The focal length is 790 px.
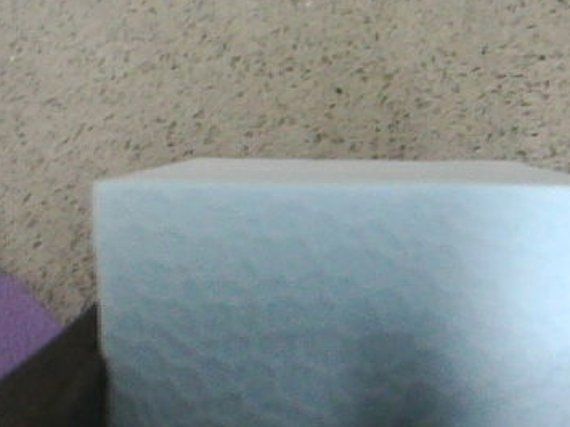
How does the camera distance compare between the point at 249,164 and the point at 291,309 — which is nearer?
the point at 291,309

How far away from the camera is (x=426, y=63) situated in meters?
0.254

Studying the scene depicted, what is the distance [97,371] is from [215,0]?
8.31 inches

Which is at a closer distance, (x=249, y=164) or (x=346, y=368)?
(x=346, y=368)

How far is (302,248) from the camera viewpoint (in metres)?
0.090

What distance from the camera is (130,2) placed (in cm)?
29.1

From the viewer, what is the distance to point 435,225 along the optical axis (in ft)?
0.291

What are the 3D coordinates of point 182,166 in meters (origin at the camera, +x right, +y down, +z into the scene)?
(-0.016, -0.007, 0.122)

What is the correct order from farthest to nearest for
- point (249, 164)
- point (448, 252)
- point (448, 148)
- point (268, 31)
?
point (268, 31) > point (448, 148) > point (249, 164) > point (448, 252)

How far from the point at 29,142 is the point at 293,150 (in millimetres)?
98

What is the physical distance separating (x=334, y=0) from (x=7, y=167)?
0.131m

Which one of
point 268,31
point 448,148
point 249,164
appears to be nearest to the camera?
point 249,164

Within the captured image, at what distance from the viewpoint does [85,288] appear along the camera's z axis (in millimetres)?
274

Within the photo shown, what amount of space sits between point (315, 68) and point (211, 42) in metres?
0.040

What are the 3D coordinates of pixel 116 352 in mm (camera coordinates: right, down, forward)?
(-19, 16, 94)

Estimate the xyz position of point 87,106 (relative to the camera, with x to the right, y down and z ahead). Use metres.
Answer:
(-0.070, -0.038, 0.287)

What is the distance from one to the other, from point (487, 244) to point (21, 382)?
5.3 centimetres

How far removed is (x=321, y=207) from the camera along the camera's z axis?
0.293 feet

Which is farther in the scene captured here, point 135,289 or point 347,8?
point 347,8

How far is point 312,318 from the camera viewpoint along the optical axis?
91 mm

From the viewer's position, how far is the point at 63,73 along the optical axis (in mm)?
293

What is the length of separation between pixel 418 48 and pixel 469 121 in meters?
0.031

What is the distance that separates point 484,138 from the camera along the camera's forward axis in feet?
0.801
